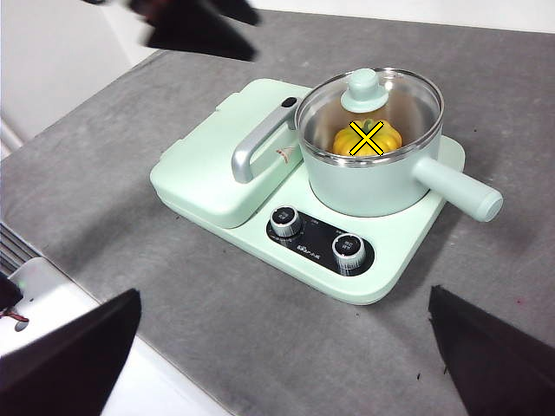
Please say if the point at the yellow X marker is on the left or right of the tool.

Right.

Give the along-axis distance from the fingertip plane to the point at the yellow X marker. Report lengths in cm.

34.6 cm.

